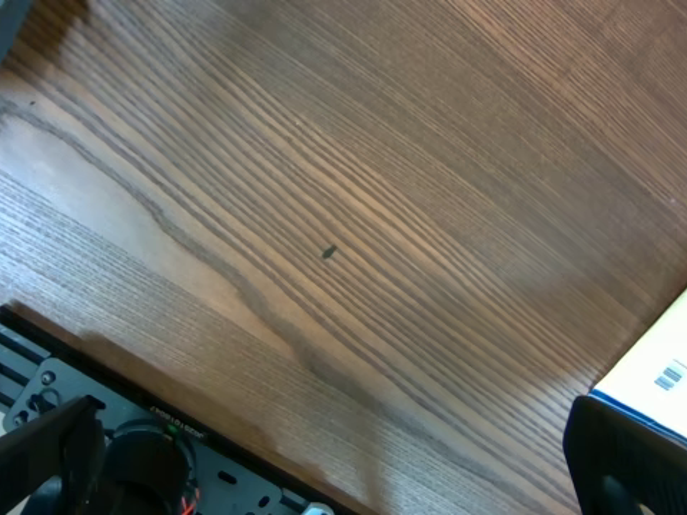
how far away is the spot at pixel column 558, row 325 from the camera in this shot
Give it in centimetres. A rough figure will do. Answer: 38 centimetres
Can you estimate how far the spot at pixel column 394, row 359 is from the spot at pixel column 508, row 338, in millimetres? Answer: 94 millimetres
